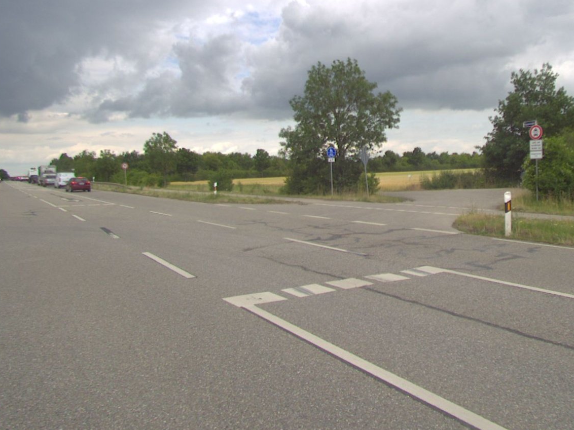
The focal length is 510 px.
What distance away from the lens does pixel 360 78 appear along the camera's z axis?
3404 cm

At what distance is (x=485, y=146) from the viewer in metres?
40.5

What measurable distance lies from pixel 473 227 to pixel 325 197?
17870 mm

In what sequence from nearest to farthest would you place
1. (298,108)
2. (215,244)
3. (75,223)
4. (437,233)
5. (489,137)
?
(215,244), (437,233), (75,223), (298,108), (489,137)

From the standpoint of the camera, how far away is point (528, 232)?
435 inches

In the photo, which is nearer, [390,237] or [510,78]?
[390,237]

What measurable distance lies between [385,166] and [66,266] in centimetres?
2530

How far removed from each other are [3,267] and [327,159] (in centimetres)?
2751

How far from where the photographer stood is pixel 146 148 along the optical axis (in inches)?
2406

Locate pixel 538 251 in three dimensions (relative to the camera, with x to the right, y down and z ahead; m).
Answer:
(4.58, 0.66, 8.81)

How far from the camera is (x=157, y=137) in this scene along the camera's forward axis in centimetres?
6240

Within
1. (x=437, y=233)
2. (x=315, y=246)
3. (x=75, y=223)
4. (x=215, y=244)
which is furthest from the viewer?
(x=75, y=223)

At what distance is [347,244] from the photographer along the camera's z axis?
10.7 m

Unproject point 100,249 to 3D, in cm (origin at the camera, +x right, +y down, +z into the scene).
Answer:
(-383, 67, 1117)

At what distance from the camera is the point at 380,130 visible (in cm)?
3049

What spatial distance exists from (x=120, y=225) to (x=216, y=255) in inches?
319

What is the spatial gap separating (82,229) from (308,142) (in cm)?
1908

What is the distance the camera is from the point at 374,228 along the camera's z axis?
1364 centimetres

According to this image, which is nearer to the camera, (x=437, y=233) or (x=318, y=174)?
(x=437, y=233)

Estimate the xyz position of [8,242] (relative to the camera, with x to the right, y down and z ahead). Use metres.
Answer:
(-6.53, 0.60, 13.00)

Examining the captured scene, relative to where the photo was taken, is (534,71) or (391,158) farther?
(534,71)

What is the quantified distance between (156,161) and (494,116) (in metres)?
38.2

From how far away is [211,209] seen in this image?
77.6ft
